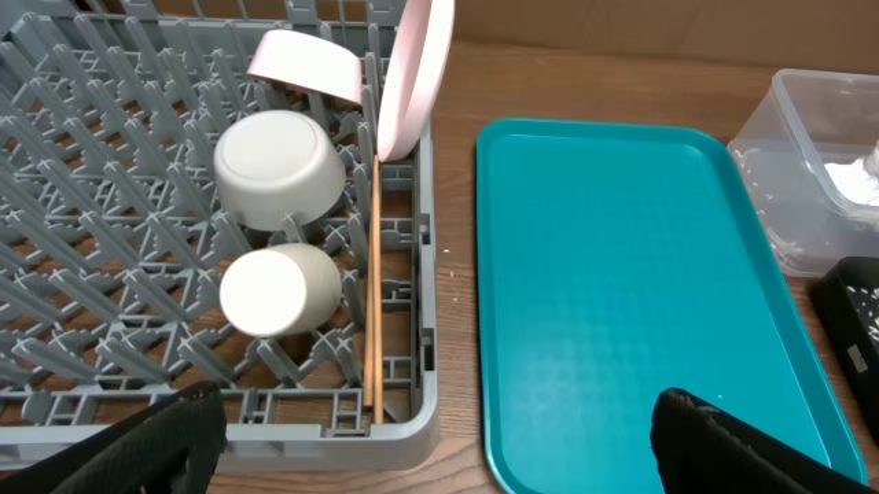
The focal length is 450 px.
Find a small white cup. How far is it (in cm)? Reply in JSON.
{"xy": [282, 280], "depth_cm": 29.2}
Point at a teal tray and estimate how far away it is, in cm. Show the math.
Location: (636, 303)
Endpoints: (480, 311), (788, 296)
Size in pixels = sqrt((788 - 480)**2 + (311 - 296)**2) = 308 px
Real size ~ 30.4 cm
Depth = focal length * real size / size in pixels = 450 * 30.4 / 308 = 44.4 cm
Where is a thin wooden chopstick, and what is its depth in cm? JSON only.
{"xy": [377, 183], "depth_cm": 42.1}
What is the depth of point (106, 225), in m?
0.372
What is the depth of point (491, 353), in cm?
39.2
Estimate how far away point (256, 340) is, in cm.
36.9
